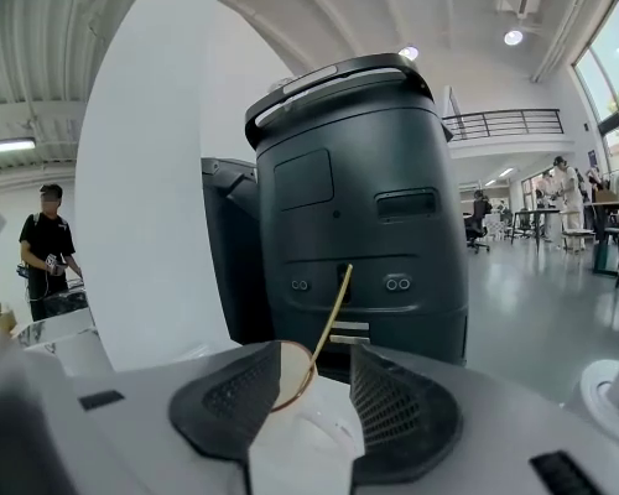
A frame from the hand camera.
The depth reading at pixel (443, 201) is 0.322 metres.
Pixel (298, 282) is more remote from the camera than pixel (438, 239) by 0.141 metres.
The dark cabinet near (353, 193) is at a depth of 0.383 metres.
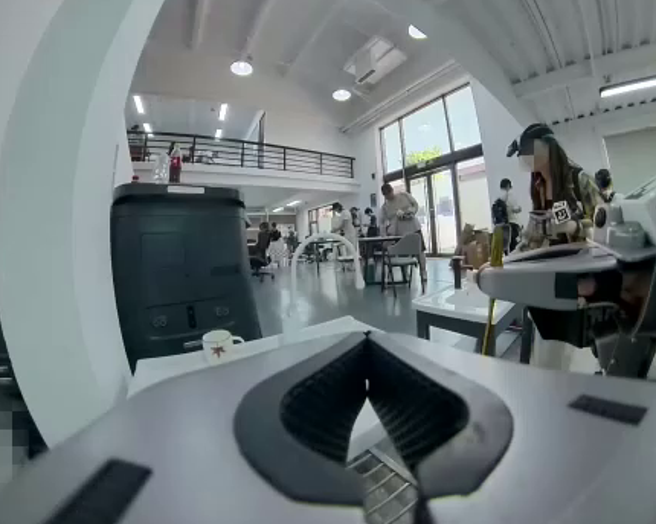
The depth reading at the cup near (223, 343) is 0.575 metres.
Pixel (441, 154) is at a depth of 4.597 metres.
